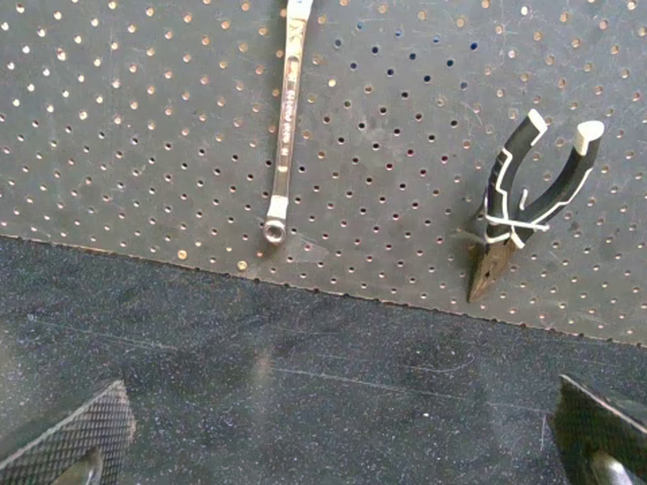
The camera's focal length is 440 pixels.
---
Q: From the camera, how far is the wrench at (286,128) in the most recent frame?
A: 12.3 in
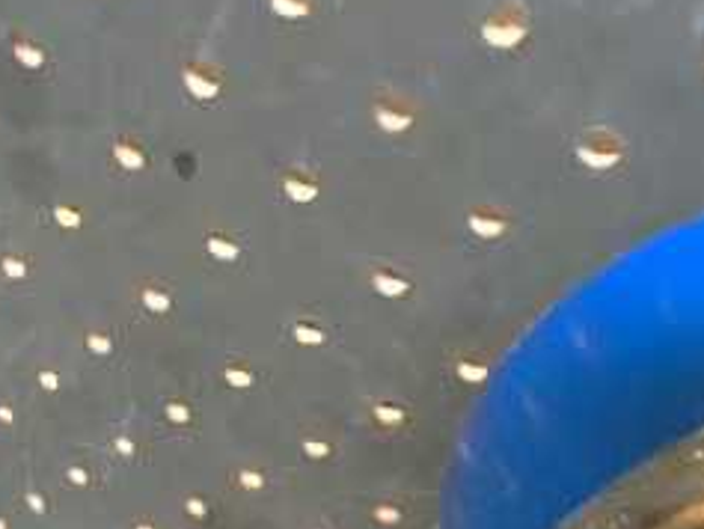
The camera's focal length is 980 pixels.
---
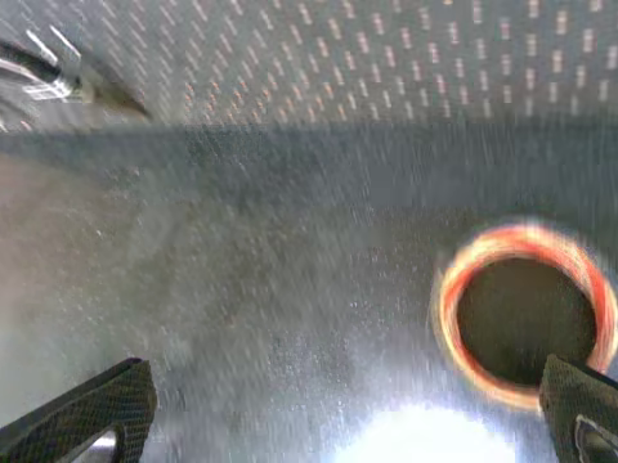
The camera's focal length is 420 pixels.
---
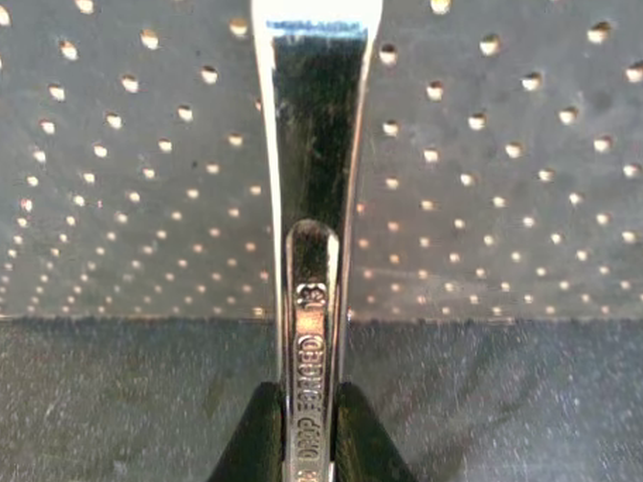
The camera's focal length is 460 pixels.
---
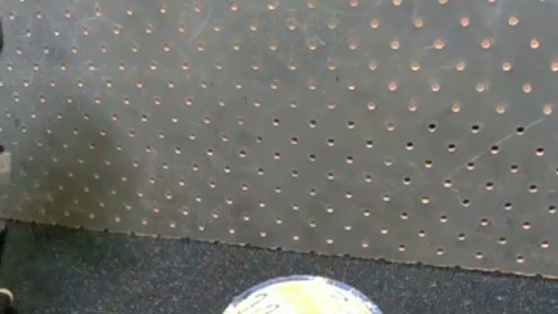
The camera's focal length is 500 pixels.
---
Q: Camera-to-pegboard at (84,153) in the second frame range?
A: 5.7 in
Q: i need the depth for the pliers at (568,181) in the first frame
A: 10.9 in
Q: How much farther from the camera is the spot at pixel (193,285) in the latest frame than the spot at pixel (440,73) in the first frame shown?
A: 2.5 in
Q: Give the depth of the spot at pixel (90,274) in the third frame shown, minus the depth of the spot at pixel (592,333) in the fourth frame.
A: 6.8 in
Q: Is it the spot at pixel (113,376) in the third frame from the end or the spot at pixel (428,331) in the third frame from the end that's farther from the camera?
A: The spot at pixel (428,331) in the third frame from the end
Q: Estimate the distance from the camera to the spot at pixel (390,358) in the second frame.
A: 5.8 in
